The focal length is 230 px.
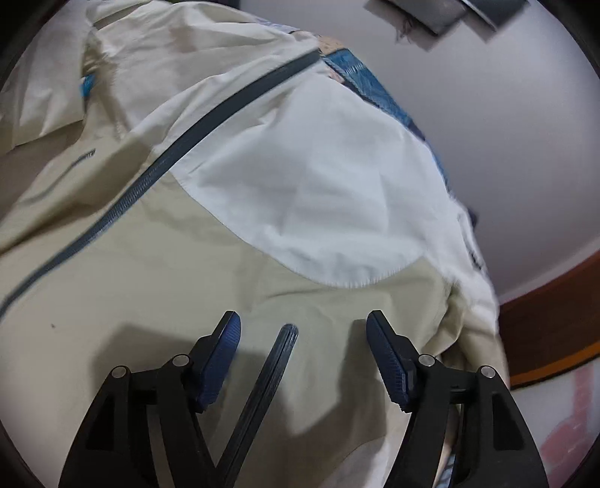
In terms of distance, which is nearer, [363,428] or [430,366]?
[430,366]

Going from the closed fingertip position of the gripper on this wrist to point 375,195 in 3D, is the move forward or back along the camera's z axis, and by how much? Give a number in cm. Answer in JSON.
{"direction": "forward", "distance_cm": 2.4}

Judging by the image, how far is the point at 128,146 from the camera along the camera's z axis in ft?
0.370

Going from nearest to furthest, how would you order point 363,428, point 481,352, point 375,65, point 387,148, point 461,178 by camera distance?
point 363,428 → point 481,352 → point 387,148 → point 375,65 → point 461,178

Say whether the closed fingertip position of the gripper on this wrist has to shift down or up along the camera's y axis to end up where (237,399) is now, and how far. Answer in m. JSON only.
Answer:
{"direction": "down", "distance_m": 0.036}

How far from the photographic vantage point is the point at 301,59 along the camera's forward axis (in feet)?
0.456

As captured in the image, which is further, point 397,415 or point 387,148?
point 387,148

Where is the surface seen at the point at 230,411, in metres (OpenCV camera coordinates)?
(-0.035, 0.077, 0.089)

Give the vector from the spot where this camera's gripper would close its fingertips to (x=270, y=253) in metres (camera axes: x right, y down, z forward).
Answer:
(-0.021, -0.036, 0.008)

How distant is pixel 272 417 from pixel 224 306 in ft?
0.204

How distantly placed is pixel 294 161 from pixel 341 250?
0.219 ft

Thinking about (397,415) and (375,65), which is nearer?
(397,415)

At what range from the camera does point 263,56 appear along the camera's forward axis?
0.440 feet

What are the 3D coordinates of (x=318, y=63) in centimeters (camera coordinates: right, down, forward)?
(1.3, -16.1, 14.7)

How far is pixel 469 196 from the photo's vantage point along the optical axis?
3.870 ft

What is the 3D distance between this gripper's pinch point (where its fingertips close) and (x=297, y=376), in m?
0.036

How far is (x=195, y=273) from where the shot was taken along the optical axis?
11.5 cm

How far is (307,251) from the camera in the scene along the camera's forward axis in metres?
0.141

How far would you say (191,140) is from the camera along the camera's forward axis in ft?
0.444

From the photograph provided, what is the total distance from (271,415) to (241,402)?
0.016 m

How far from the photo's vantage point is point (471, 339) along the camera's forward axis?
12.6 centimetres

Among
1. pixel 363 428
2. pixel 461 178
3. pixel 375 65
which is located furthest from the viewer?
pixel 461 178

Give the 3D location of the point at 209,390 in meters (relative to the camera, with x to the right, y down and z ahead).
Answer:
(-0.033, 0.049, 0.067)

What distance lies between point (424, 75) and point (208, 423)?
1.453 m

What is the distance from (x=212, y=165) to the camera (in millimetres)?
146

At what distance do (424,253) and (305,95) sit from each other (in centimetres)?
14.5

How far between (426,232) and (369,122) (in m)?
0.095
